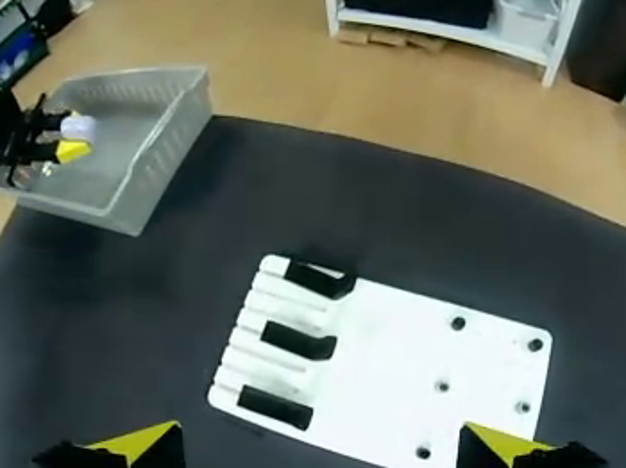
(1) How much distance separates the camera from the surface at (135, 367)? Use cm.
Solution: 34.9
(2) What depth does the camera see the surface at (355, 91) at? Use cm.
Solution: 163.2
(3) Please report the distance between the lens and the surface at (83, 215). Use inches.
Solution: 16.0
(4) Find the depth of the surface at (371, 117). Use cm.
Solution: 153.9
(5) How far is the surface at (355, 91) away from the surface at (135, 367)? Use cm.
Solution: 154.9
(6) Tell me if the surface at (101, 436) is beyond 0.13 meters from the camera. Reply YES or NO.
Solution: YES
